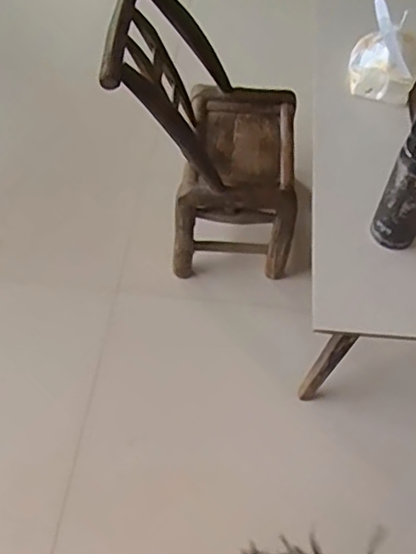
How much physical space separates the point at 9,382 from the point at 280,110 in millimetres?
986

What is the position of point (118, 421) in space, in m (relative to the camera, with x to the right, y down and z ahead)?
(-0.211, 0.341, 1.463)

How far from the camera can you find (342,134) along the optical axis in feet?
4.248

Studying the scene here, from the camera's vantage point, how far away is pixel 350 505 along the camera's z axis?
1312mm

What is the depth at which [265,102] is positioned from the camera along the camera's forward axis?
5.190ft

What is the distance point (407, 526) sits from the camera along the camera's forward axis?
4.104 ft

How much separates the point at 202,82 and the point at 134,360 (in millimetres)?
722

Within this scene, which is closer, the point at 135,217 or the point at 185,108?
the point at 185,108

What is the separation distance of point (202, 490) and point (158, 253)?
0.609 metres

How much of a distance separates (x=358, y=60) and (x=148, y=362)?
90.6 cm

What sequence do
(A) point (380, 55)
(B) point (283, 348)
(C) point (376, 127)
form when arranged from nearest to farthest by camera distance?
(A) point (380, 55)
(C) point (376, 127)
(B) point (283, 348)

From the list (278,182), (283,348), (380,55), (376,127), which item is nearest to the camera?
(380,55)

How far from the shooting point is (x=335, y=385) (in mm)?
1494

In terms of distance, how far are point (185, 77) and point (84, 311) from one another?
2.128 feet

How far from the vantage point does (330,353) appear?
1297 millimetres

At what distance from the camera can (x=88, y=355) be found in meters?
1.587

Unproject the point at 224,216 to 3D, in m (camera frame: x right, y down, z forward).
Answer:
(0.041, -0.143, 1.454)

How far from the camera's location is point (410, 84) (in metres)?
1.012

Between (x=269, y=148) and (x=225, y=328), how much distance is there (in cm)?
47.5

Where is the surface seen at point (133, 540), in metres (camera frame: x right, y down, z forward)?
(-0.160, 0.566, 1.327)

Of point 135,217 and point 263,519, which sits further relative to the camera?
point 135,217

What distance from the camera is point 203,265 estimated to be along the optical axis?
1.636 meters

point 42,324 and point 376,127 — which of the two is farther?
point 42,324
